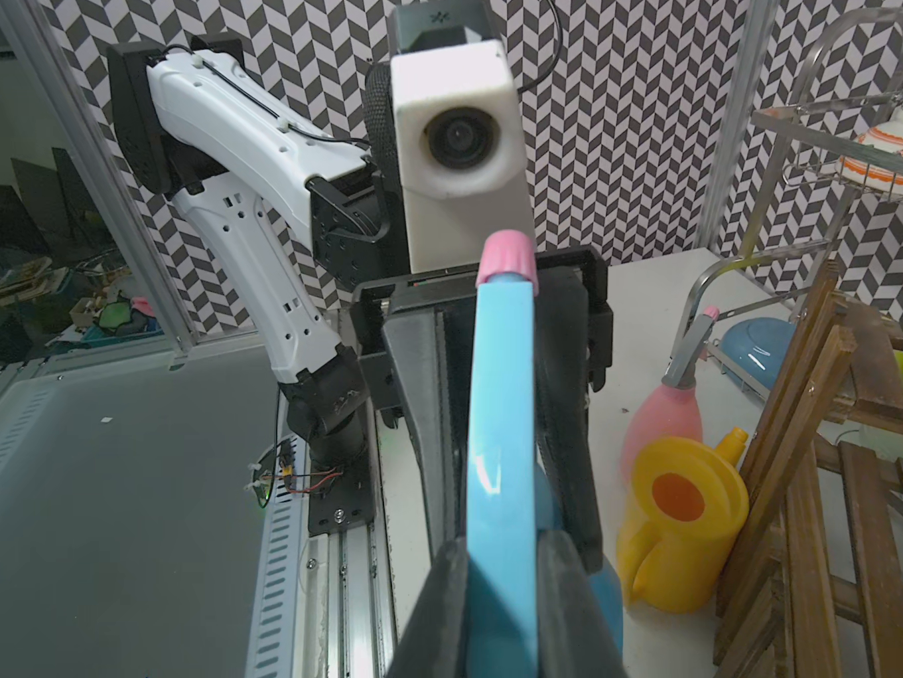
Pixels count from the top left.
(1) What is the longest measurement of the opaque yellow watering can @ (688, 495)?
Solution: Around 141 millimetres
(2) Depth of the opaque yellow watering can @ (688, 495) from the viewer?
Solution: Around 374 millimetres
